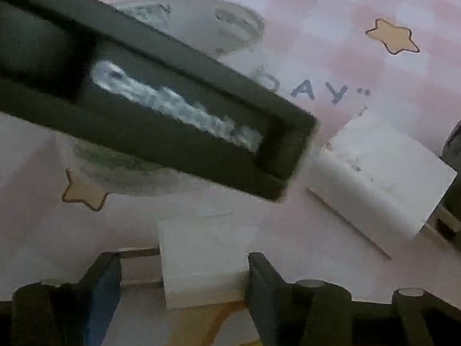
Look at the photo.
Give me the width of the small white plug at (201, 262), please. I'd put it at 25 mm.
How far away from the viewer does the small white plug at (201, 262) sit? The depth is 132 mm.
